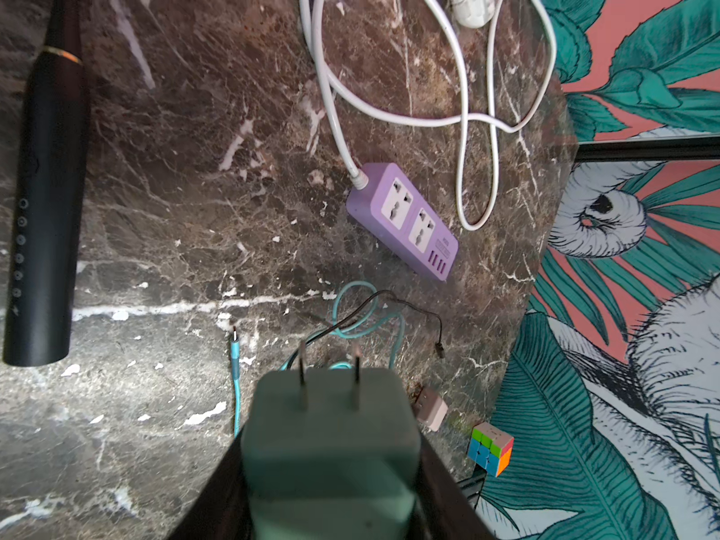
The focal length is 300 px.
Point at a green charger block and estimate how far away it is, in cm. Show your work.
Location: (330, 458)
Opposite edges: (242, 454), (419, 454)
Size in the image = 419 − 242 = 177 px
Real size ≈ 3.9 cm
Depth = focal length × real size / size in the image = 300 × 3.9 / 177 = 6.6 cm
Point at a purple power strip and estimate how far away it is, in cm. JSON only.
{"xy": [389, 207], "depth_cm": 27.0}
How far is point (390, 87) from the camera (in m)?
0.285
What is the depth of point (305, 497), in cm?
6.9
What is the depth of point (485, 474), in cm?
67.1
